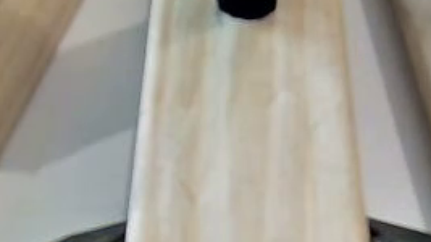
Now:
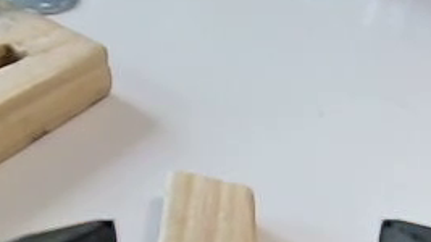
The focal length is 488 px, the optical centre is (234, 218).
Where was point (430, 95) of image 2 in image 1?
out of view
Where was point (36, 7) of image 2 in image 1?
out of view
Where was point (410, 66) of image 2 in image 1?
out of view
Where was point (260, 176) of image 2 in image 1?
out of view
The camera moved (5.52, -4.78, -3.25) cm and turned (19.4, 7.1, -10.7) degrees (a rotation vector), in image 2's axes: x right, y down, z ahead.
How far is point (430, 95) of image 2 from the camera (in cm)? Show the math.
Match in image 1: out of view, so can't triangulate
Depth: about 33.4 cm
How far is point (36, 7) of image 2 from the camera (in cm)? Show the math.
Match in image 1: out of view, so can't triangulate
Depth: about 29.6 cm
